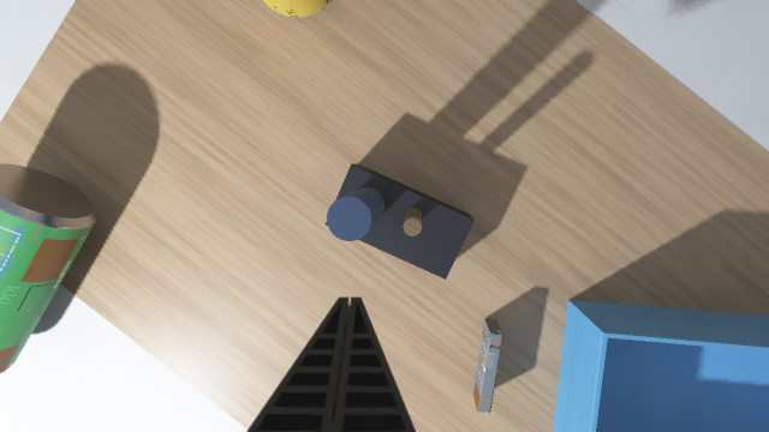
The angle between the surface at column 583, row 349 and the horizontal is 90°.
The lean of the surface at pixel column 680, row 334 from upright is 1°.
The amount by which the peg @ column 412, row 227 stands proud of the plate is 0.047 m.
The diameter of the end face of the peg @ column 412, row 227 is 0.009 m.
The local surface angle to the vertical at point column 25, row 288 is 26°.
